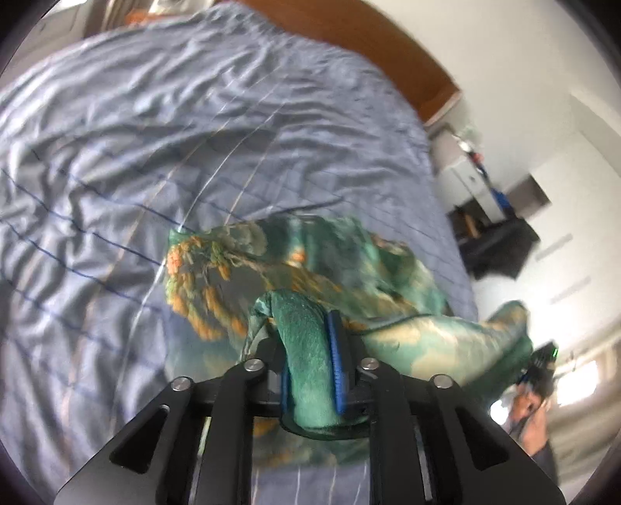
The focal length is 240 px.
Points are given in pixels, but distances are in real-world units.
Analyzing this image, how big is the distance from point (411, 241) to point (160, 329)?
55.8 centimetres

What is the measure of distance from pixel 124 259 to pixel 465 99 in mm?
2276

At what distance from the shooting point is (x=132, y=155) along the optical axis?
0.219 metres

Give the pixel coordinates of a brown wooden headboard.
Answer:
(369,50)

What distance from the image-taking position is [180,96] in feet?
1.071

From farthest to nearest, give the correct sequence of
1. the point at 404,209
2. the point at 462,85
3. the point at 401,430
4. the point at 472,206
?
the point at 472,206 → the point at 462,85 → the point at 404,209 → the point at 401,430

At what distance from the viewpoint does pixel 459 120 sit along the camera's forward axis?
1498mm

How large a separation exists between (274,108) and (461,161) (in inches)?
59.92

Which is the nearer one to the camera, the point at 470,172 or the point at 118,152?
the point at 118,152

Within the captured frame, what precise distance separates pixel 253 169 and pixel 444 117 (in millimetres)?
1993

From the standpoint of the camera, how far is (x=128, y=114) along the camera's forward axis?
232 mm

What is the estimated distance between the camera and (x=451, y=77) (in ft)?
3.949

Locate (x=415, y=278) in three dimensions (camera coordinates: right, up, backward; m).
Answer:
(0.176, -0.035, -0.367)

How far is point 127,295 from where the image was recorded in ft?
0.575

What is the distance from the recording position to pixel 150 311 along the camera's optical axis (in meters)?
0.183

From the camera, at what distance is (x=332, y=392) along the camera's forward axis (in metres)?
0.073

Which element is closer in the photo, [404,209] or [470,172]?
[404,209]

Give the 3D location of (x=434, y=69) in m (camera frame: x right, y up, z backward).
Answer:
(0.910, 1.354, -1.142)
